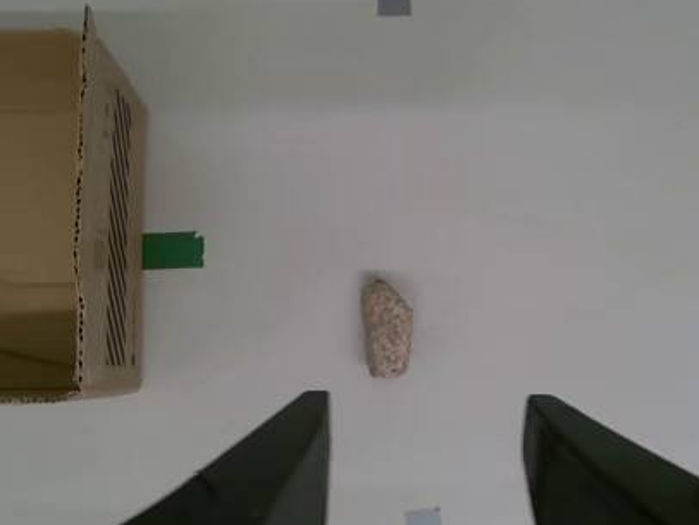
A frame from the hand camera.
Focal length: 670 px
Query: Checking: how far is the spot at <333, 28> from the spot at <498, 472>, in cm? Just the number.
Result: 32.9
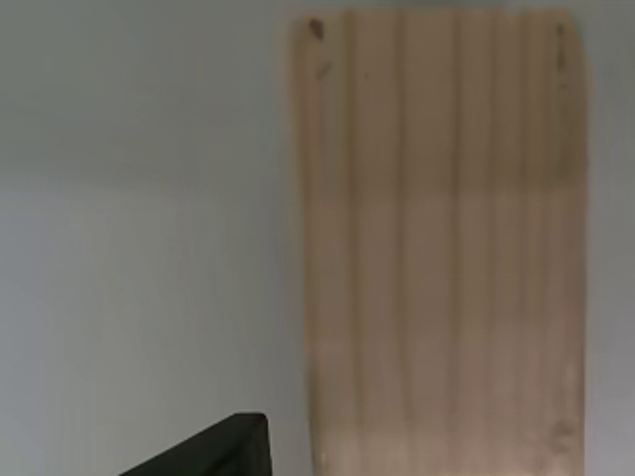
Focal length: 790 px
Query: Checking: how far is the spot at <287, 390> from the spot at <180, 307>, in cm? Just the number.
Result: 2.7
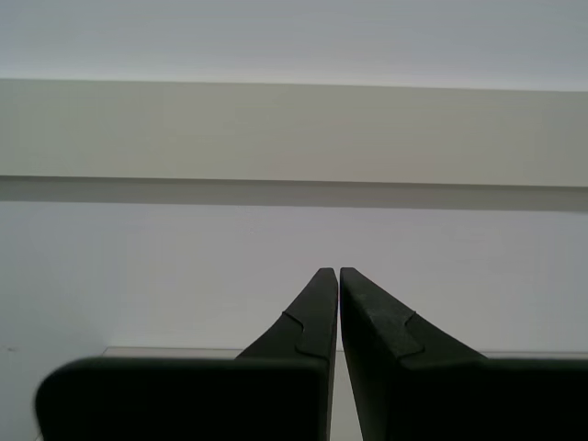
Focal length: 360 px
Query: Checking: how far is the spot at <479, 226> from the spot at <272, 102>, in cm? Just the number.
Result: 34.9
